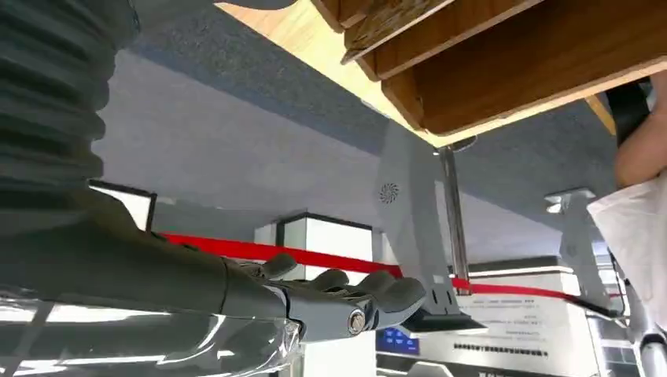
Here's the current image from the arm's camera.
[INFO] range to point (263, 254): 97 centimeters
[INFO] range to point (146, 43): 130 centimeters
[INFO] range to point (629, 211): 70 centimeters
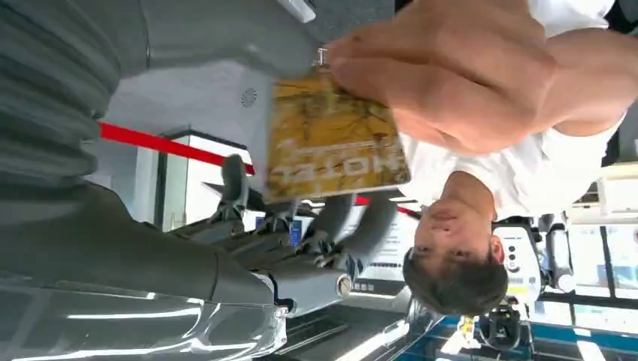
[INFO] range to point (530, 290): 158 centimeters
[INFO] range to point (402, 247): 770 centimeters
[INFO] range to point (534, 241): 161 centimeters
